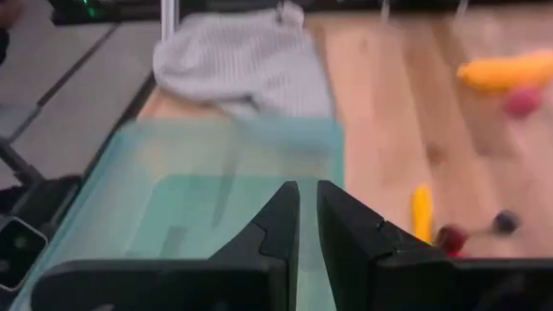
> What's the depth of the grey-blue cloth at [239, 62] in this frame?
[A] 87mm
[B] 406mm
[C] 145mm
[D] 243mm
[B]
> Left of the end effector or right of it, where's the grey-blue cloth?
[A] left
[B] right
[A]
> Please tell me how far I should go up or down in the tool frame to center on the grey-blue cloth.
5mm up.
